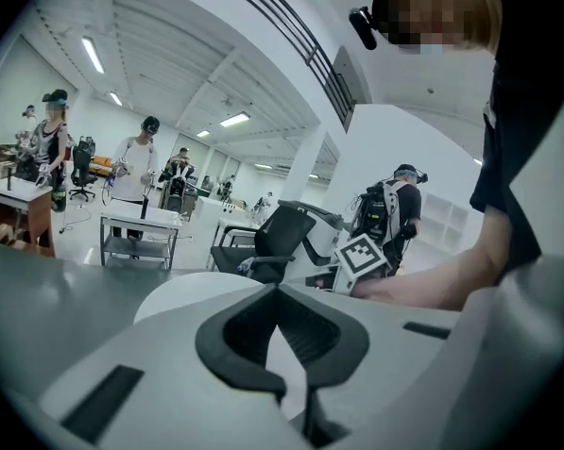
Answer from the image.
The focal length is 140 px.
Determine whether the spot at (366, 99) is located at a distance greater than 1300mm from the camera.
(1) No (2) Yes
2
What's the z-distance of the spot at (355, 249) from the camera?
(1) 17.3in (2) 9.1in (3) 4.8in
2
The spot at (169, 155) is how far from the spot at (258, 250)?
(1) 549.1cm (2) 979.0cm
1
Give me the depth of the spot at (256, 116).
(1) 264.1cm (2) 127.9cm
1
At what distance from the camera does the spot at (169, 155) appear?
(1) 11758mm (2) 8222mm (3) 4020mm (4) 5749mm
3
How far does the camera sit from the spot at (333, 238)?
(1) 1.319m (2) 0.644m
1
